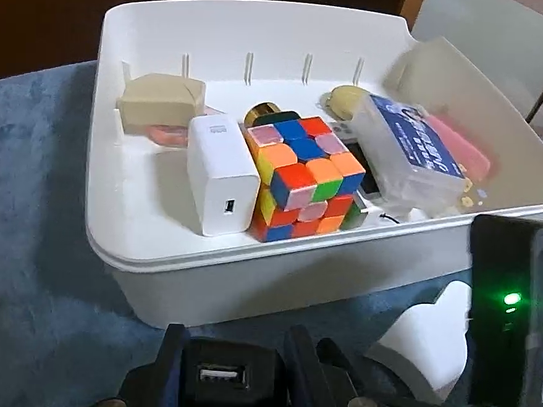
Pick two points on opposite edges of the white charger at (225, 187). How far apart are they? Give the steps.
Physical size ≈ 7.4 cm
Opposite edges: (209, 114), (236, 232)
Size in pixels = √((236 − 209)² + (232 − 114)²) = 121 px
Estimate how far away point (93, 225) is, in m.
0.129
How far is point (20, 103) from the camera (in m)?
0.292
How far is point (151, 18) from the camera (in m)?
0.262
